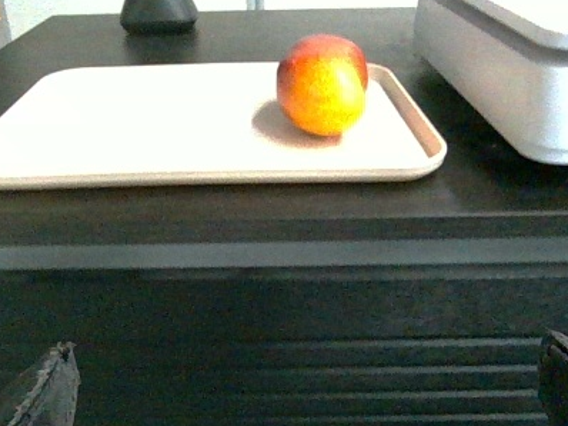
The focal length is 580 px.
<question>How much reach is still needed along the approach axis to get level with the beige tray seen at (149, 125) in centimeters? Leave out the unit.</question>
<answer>34</answer>
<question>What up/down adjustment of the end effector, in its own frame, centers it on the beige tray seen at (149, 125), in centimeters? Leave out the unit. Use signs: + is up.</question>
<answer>-9</answer>
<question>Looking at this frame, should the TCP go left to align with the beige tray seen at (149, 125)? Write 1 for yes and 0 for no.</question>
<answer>1</answer>
